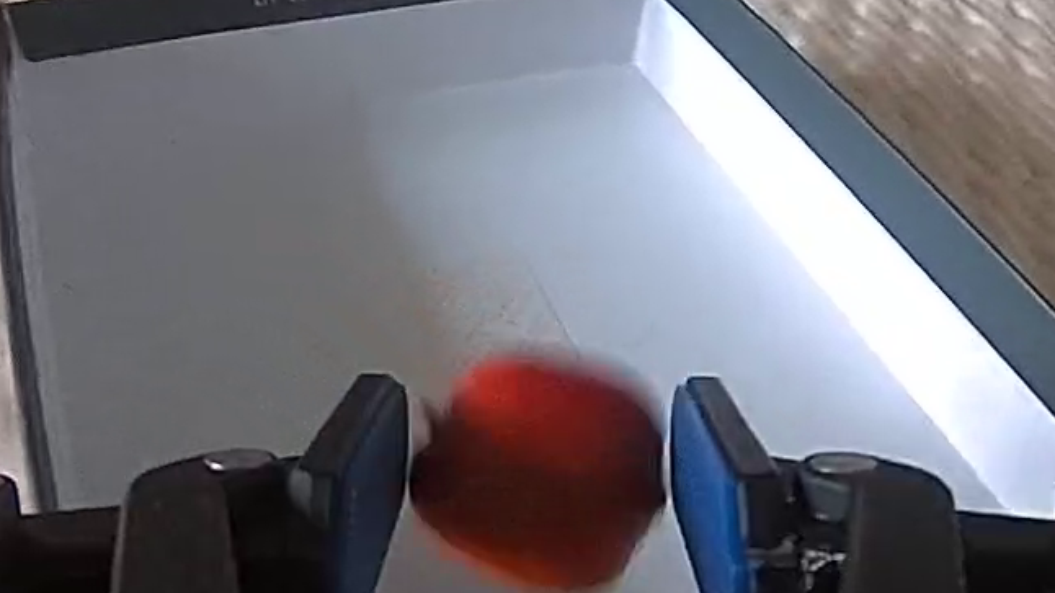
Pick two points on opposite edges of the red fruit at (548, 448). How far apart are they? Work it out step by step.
True size ≈ 2.7 cm
Edges: (515, 587), (570, 357)
Size in the image = √((570 - 515)² + (587 - 357)²) = 236 px
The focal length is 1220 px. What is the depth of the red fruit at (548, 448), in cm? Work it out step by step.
Depth = focal length × true size / size in the image = 1220 × 2.7 / 236 = 14.0 cm
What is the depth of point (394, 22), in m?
0.298
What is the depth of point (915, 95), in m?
0.346
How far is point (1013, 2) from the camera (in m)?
0.404
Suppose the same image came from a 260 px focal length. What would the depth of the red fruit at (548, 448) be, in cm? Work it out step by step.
Depth = focal length × true size / size in the image = 260 × 2.7 / 236 = 3.0 cm
